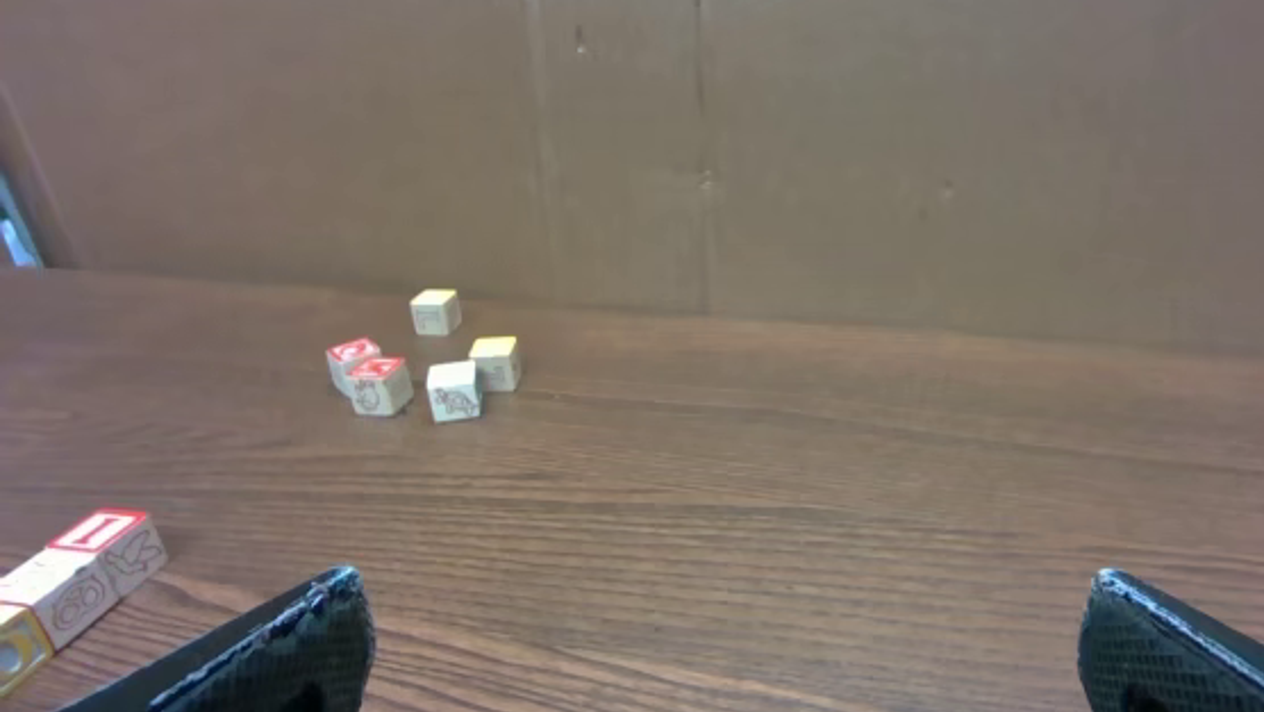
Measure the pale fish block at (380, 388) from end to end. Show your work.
True span ≈ 3.9 cm
Edge pixels: (380, 358), (380, 415)
Span in pixels = 415 - 358 = 57 px
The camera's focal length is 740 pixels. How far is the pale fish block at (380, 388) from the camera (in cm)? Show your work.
Depth = focal length × true span / span in pixels = 740 × 3.9 / 57 = 50.6 cm
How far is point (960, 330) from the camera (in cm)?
60.8
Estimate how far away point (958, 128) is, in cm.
54.3
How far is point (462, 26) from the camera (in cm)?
60.4
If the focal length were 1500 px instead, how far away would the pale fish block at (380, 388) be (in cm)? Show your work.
Depth = focal length × true span / span in pixels = 1500 × 3.9 / 57 = 102.6 cm
